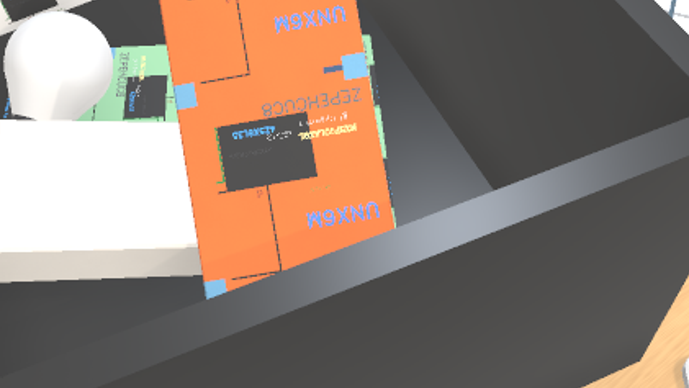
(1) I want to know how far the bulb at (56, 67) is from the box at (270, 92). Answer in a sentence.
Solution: Measured point to point, the bulb at (56, 67) and the box at (270, 92) are 12.0 centimeters apart.
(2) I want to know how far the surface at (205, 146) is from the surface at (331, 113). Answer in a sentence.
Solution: Measured point to point, the surface at (205, 146) and the surface at (331, 113) are 5.5 centimeters apart.
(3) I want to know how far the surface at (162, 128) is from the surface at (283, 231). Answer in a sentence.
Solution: Measured point to point, the surface at (162, 128) and the surface at (283, 231) are 7.8 centimeters apart.
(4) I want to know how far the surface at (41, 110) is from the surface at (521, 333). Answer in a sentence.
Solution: Measured point to point, the surface at (41, 110) and the surface at (521, 333) are 25.4 centimeters apart.
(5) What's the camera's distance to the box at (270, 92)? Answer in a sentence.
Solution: Seen from the camera, the box at (270, 92) lies at a depth of 38.6 centimeters.
